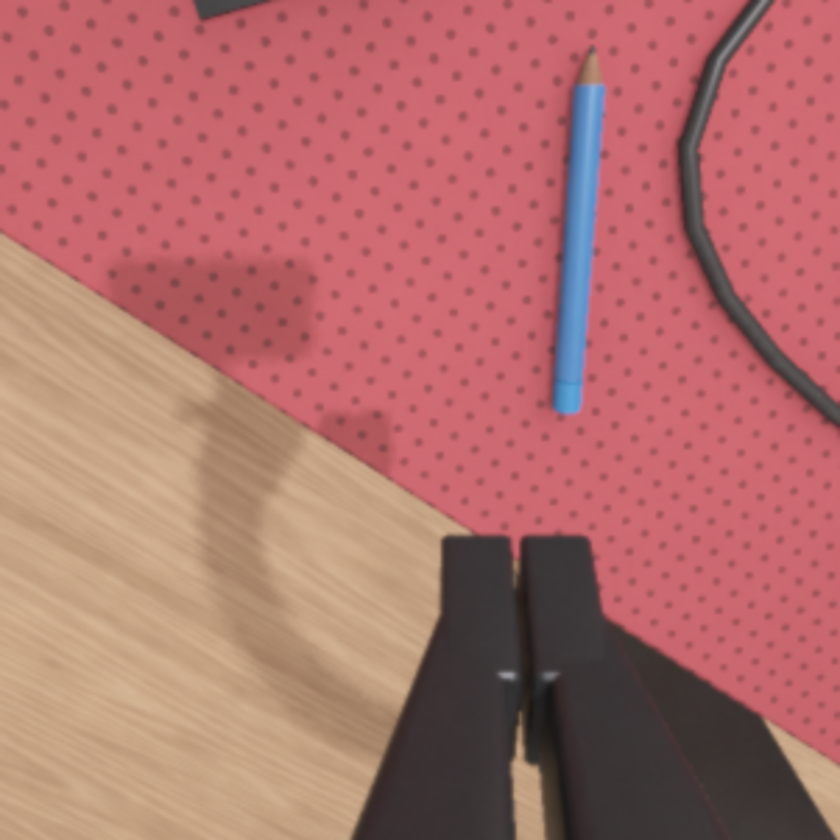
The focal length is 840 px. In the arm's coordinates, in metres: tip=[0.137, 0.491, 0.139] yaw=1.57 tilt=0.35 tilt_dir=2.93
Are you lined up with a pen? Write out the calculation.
Pen: at (579, 235)
Spot straight below the gripper: (440, 312)
Gap right in the picture ~ 0.044 m
Gap up in the picture ~ 0.027 m
Picture right, in the arm's axes = (cos(yaw), sin(yaw)) = (cos(1.57), sin(1.57)) = (0.001, 1.000)
Picture up, in the arm's axes = (-sin(yaw), cos(yaw)) = (-1.000, 0.001)
Move = gap right * picture right + gap up * picture up = 0.044 * (0.001, 1.000) + 0.027 * (-1.000, 0.001) = (-0.027, 0.044) m
New position = tip + move = (0.137, 0.491) + (-0.027, 0.044) = (0.110, 0.535) m
Length of the move = sqrt((-0.027)**2 + 0.044**2) = 0.052 m
Lined up (within 0.02 m)? 0.052 >= 0.02, so no
